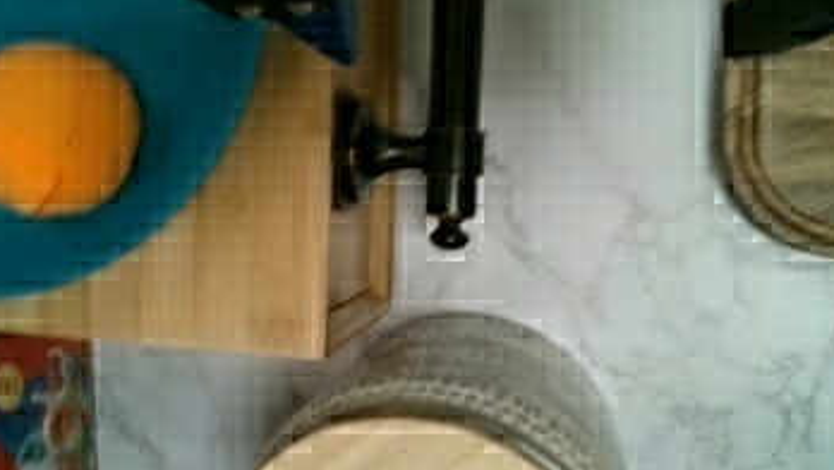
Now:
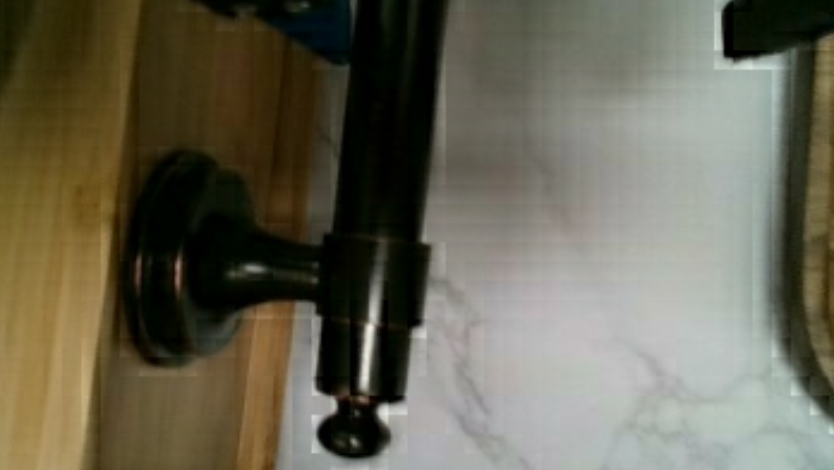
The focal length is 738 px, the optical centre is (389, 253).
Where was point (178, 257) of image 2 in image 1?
[351, 149]
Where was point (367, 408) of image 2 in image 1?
[457, 222]
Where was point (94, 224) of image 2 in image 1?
[321, 131]
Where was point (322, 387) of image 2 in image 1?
[430, 210]
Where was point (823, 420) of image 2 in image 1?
[745, 226]
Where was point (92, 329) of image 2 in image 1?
[325, 182]
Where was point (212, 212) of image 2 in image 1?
[363, 121]
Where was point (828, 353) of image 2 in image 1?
[741, 180]
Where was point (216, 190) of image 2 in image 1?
[364, 109]
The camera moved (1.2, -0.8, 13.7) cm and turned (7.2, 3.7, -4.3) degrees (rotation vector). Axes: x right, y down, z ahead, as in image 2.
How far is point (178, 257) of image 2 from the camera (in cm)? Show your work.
Match in image 1: (351, 149)
Lens distortion: small
With the camera's turn undone = (351, 149) rotated by (-7.2, -3.7, 4.3) degrees = (308, 238)
Parallax in x = 308 - 178 = 130 px
Pixels from centre = 308 - 389 = -81 px
Depth = (focal length * move right - pixels from centre * move ahead) / parallax = (738 * 1.2 - (-81) * 13.7) / 130 = (885.6 - (-1109.7)) / 130 = 1995.3 / 130 = 15.3 cm
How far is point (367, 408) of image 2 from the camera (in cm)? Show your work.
Match in image 1: (457, 222)
Lens distortion: small
With the camera's turn undone = (457, 222) rotated by (-7.2, -3.7, 4.3) degrees = (408, 318)
Parallax in y = 318 - 408 = -90 px
Pixels from centre = 318 - 253 = 65 px
Depth = (focal length * move down - pixels from centre * move ahead) / parallax = (738 * (-0.8) - 65 * 13.7) / (-90) = (-590.4 - 890.5) / (-90) = -1480.9 / (-90) = 16.5 cm
